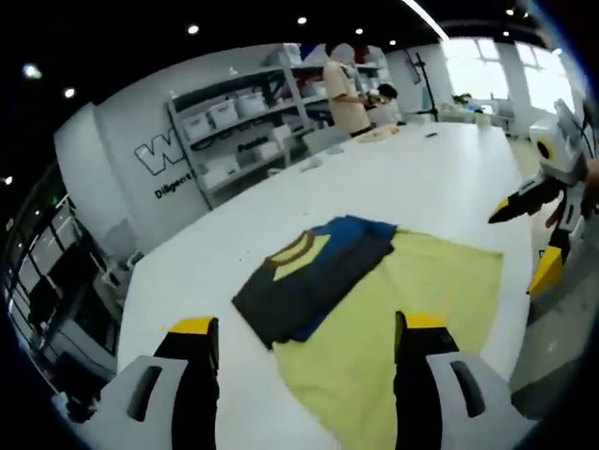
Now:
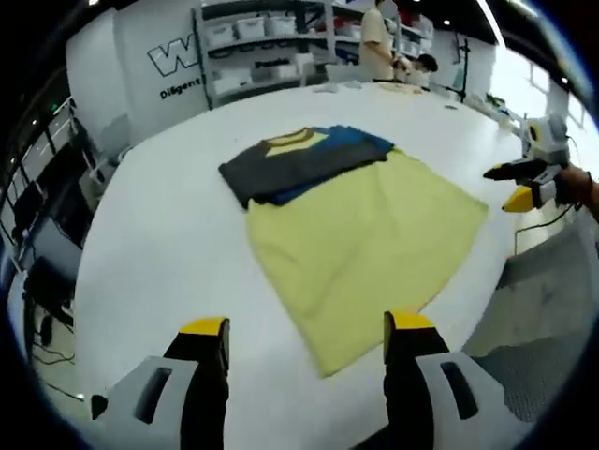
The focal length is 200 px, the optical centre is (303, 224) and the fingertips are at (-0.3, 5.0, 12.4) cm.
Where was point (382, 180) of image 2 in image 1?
[395, 277]
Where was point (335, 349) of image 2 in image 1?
out of view
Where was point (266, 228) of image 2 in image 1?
[298, 369]
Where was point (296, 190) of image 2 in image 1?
[315, 320]
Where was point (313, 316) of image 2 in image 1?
[359, 436]
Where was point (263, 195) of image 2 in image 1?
[285, 334]
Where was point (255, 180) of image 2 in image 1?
[273, 315]
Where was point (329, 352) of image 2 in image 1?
out of view
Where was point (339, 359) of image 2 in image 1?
out of view
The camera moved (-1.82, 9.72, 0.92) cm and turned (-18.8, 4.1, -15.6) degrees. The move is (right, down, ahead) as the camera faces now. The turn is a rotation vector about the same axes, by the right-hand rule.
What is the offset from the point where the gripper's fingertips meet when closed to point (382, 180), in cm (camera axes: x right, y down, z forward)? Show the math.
Same point in image 1: (395, 277)
Lens distortion: too large to triangulate
Depth ≈ 30.8 cm
Right of the camera ≈ 13.1 cm
Down from the camera ≈ -7.3 cm
Offset = (right, down, depth) - fingertips = (13.1, -7.3, 30.8) - (-0.3, 5.0, 12.4) = (13.4, -12.3, 18.4) cm
Between the fingers? no
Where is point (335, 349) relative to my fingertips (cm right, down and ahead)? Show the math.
Same point in image 1: out of view, so can't triangulate
Depth ≈ 15.2 cm
Right of the camera ≈ 2.8 cm
Down from the camera ≈ 11.1 cm
Offset = (right, down, depth) - fingertips = (2.8, 11.1, 15.2) - (-0.3, 5.0, 12.4) = (3.1, 6.1, 2.8) cm
Between the fingers? no
